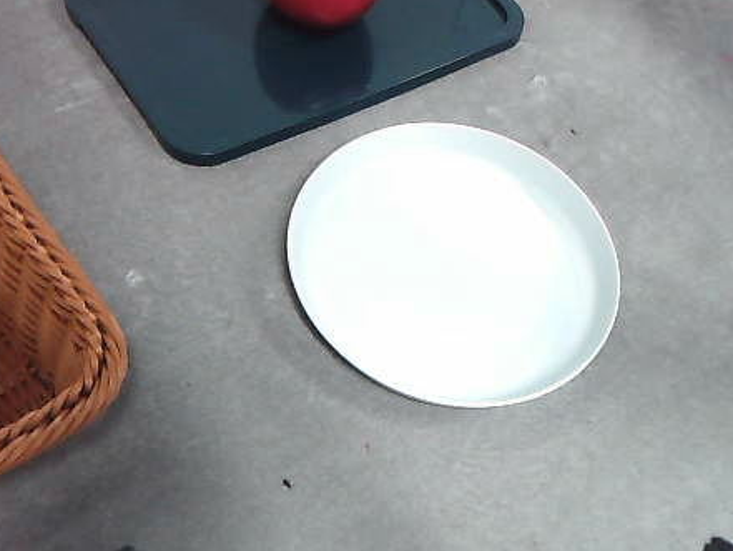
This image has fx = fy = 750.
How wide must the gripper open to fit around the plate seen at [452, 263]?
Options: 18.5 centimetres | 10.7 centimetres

18.5 centimetres

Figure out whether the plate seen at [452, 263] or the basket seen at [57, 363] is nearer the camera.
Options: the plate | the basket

the basket

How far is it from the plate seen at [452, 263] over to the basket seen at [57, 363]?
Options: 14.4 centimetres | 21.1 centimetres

21.1 centimetres

